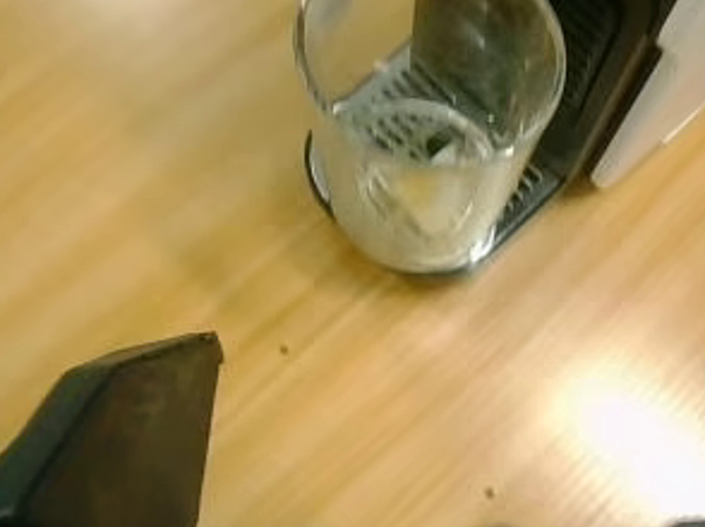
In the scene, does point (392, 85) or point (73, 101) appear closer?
point (392, 85)

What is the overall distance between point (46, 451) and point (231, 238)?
21.6cm

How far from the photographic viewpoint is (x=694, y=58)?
224mm

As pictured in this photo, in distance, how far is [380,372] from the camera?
0.907 ft

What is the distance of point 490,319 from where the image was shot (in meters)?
0.285

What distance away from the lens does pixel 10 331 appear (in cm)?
28.3

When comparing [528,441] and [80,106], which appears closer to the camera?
[528,441]

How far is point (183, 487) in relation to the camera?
0.355 ft

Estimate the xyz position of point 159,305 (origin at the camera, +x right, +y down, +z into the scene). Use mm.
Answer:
(-72, 17, 287)

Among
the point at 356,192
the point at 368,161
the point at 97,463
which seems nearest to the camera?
the point at 97,463

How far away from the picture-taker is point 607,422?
0.268 meters

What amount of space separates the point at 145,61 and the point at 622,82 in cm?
19.5

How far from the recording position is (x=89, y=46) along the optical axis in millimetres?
328

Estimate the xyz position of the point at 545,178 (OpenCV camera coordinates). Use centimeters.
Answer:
(7.5, -3.4, 27.9)

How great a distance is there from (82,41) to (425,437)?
21.1 centimetres

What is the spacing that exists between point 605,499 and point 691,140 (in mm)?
169

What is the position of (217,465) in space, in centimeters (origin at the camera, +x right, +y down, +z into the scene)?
(-4.9, 7.4, 26.4)

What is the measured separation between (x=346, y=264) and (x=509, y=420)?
9.0cm

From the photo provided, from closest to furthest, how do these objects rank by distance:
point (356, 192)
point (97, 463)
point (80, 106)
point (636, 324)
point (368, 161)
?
point (97, 463) < point (368, 161) < point (356, 192) < point (636, 324) < point (80, 106)

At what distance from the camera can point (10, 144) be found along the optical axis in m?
0.311

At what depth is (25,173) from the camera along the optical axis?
307 mm

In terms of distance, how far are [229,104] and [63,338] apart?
114 mm
